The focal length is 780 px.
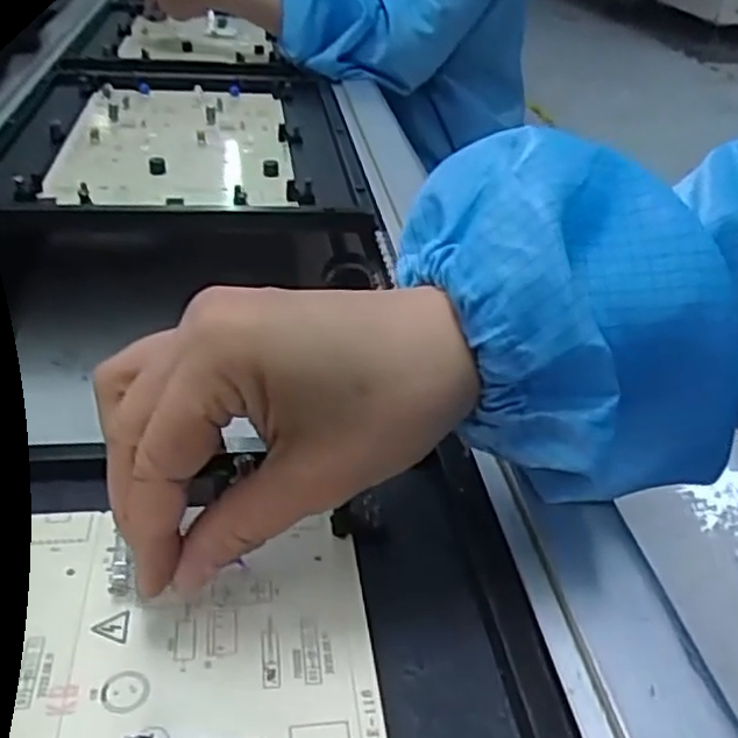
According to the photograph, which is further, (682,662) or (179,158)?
(179,158)

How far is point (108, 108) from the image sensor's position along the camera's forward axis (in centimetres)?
64.3

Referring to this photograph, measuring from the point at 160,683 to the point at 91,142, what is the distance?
18.38 inches

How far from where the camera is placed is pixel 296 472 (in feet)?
0.73

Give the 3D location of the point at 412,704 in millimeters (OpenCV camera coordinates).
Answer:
(13, 98, 229)

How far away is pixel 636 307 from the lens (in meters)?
0.24

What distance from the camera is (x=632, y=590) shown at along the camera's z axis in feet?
0.86

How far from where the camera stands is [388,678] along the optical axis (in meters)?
0.24

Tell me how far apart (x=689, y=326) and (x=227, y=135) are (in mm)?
473

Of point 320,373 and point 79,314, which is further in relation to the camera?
point 79,314

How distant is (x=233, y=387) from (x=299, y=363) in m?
0.02

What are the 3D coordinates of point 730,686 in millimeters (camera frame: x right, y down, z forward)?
(488, 429, 1058)

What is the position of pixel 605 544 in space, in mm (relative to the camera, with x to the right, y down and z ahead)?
(84, 62, 277)

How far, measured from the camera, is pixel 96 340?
2.294 ft

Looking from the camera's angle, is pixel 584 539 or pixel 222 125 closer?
pixel 584 539

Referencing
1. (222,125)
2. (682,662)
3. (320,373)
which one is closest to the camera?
(320,373)

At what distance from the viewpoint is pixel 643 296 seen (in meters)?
0.24

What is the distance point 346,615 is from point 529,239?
13.2cm

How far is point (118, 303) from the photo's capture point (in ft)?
2.21

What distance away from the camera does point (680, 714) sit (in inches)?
8.76

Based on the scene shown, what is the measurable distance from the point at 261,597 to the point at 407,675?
5.4 centimetres

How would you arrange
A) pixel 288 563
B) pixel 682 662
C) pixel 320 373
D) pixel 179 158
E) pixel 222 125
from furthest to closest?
1. pixel 222 125
2. pixel 179 158
3. pixel 288 563
4. pixel 682 662
5. pixel 320 373

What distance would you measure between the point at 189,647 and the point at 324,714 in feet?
0.15
